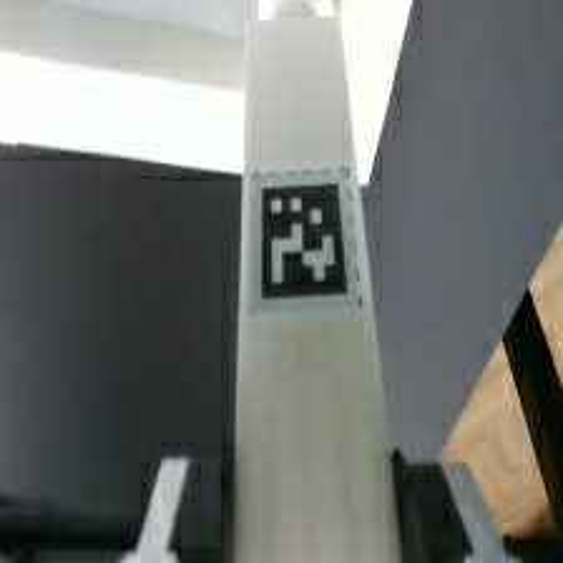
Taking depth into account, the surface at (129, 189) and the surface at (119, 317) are 7.1 cm apart.
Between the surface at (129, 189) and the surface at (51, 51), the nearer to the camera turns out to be the surface at (51, 51).
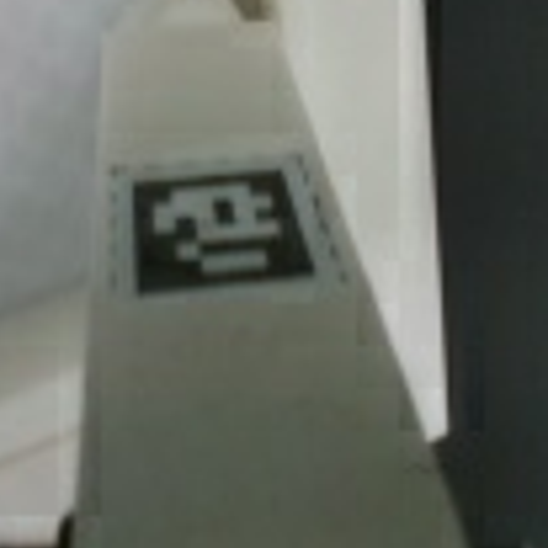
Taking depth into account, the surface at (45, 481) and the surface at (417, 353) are 7.8 cm apart.
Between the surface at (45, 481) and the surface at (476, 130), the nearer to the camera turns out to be the surface at (45, 481).
